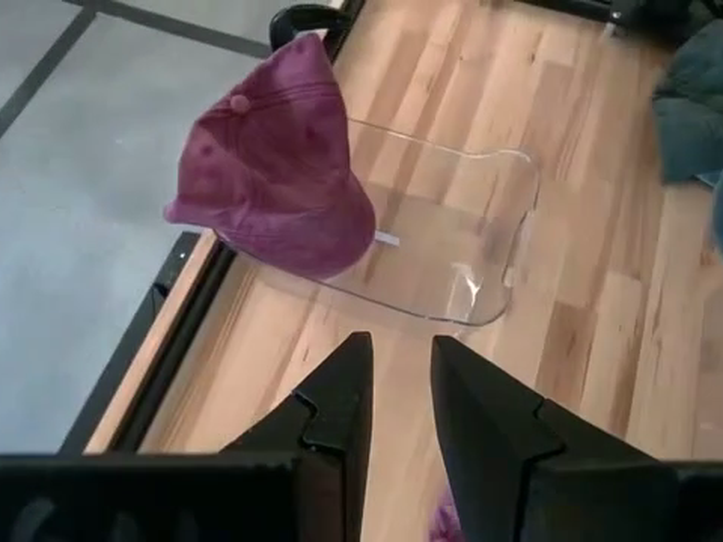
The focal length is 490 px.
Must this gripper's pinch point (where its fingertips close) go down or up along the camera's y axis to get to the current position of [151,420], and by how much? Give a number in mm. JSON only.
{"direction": "down", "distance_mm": 120}

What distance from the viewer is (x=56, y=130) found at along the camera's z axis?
169.0cm

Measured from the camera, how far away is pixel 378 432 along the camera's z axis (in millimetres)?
446

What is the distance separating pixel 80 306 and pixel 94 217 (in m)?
0.297

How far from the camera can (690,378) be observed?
17.98 inches

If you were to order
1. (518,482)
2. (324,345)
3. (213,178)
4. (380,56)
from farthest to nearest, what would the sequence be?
1. (380,56)
2. (324,345)
3. (213,178)
4. (518,482)

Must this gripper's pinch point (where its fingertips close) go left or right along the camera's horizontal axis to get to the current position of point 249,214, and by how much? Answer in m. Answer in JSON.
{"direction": "left", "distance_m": 0.099}

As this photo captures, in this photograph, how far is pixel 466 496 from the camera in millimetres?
82

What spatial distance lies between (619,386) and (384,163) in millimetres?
336

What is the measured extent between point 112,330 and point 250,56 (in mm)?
1079

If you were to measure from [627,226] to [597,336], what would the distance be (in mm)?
133

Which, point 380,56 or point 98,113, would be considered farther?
point 98,113

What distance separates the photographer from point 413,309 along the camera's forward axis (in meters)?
0.492

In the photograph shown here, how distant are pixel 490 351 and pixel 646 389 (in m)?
0.150

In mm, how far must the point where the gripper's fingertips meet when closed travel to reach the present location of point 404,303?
387

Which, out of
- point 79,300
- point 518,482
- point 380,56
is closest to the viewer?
point 518,482

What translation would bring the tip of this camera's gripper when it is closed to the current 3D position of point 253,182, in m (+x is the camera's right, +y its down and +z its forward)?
(-0.095, -0.089, 0.272)

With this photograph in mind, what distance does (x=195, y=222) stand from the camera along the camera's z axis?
380 millimetres

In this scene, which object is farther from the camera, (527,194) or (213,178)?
(527,194)

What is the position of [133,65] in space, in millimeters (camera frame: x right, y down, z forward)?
(-841, -758, 1800)

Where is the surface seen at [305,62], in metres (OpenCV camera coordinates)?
(-0.048, -0.176, 0.412)

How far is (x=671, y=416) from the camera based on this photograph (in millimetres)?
444

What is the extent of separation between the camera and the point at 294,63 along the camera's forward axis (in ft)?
1.362

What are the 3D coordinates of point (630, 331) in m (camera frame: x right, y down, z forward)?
(0.266, 0.060, 0.476)

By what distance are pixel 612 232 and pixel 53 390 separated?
4.743 ft

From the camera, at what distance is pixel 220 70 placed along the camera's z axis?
1768 millimetres
